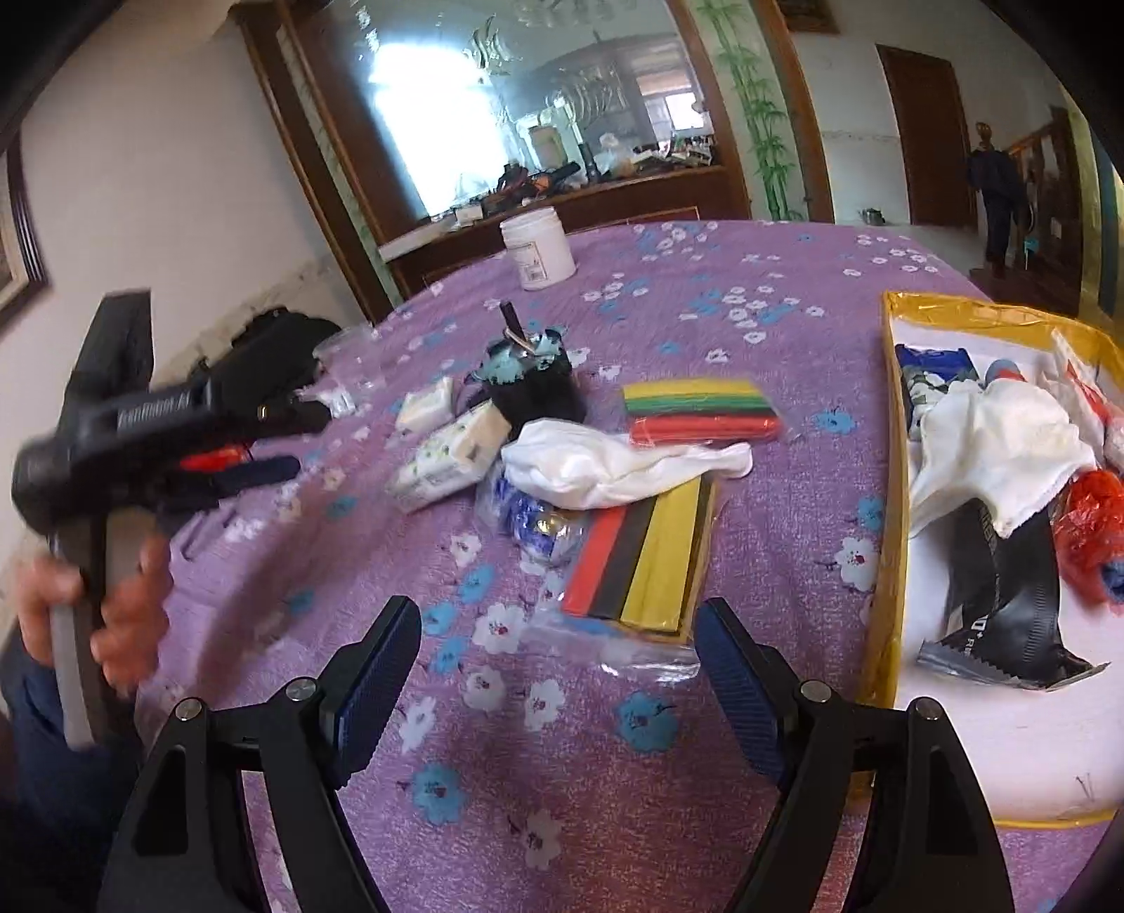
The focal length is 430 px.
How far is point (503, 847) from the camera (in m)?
0.107
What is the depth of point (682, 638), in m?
0.148
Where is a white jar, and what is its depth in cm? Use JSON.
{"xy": [538, 250], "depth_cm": 53.6}
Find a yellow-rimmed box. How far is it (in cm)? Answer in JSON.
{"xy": [896, 493], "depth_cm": 12.9}
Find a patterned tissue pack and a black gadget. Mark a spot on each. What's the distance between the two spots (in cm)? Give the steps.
Patterned tissue pack: pixel (450, 457), depth ~ 22.4 cm
Black gadget: pixel (538, 387), depth ~ 25.3 cm
Offset in the image plane ~ 6.3 cm
Depth offset = 25.3 - 22.4 = 2.9 cm
Total distance = sqrt(offset in the image plane**2 + depth offset**2) = sqrt(6.3**2 + 2.9**2) = 6.9 cm
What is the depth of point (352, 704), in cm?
6.8
